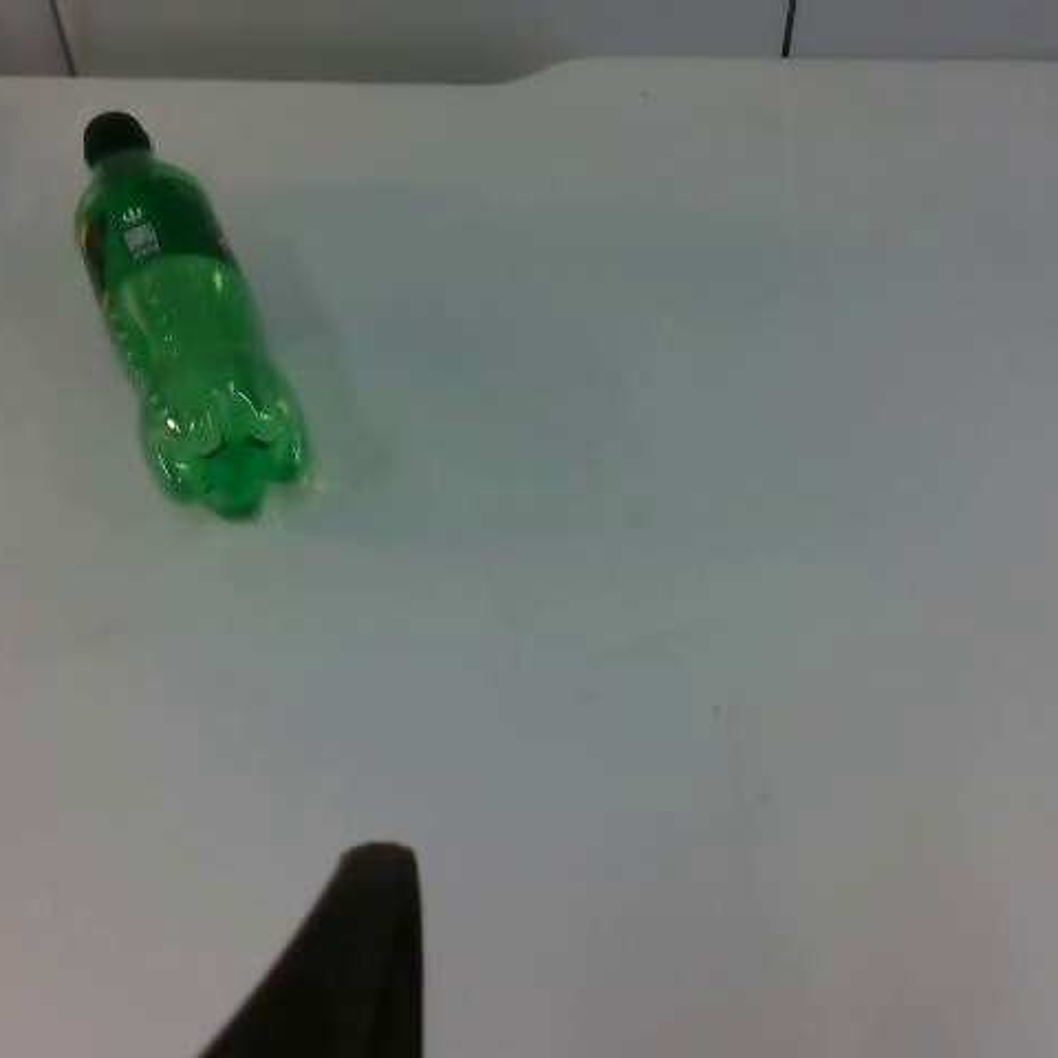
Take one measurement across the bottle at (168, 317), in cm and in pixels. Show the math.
Real span ≈ 5.7 cm
Edge pixels: (114, 341), (246, 285)
Apparent span = sqrt((246 - 114)^2 + (341 - 285)^2) = 143 px
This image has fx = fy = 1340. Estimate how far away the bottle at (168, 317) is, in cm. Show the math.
Depth = focal length * real span / apparent span = 1340 * 5.7 / 143 = 53.4 cm
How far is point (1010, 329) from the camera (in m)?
0.585
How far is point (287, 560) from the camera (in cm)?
51.5
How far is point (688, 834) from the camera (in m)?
0.436
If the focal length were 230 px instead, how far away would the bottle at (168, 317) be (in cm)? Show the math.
Depth = focal length * real span / apparent span = 230 * 5.7 / 143 = 9.2 cm
